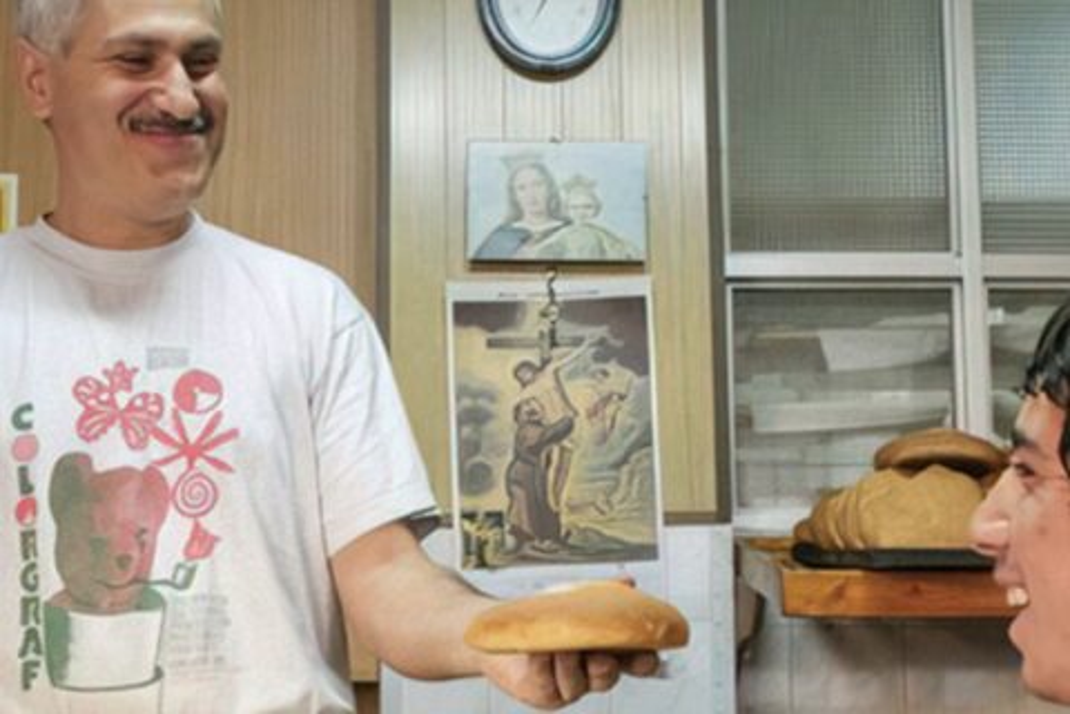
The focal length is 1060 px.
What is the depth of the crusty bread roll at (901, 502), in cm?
163.7
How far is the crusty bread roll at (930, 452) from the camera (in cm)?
172.2
